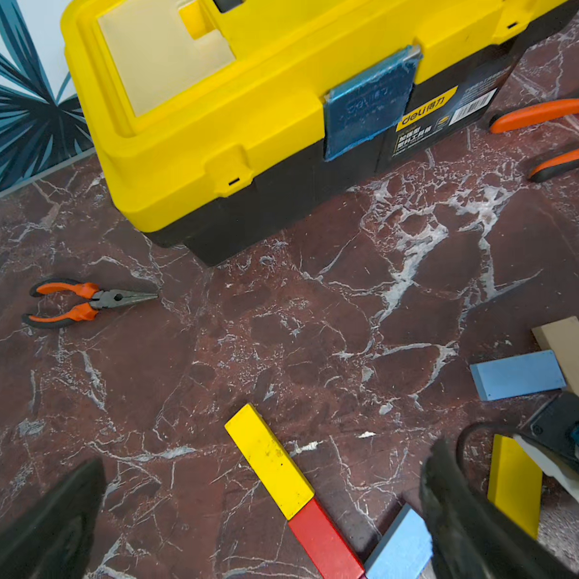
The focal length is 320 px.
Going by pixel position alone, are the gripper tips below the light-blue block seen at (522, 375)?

yes

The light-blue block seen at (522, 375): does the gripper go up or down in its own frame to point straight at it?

down

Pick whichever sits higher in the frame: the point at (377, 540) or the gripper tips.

the gripper tips

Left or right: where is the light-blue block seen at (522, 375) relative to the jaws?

right

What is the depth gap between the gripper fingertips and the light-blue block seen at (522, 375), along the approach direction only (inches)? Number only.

5.7

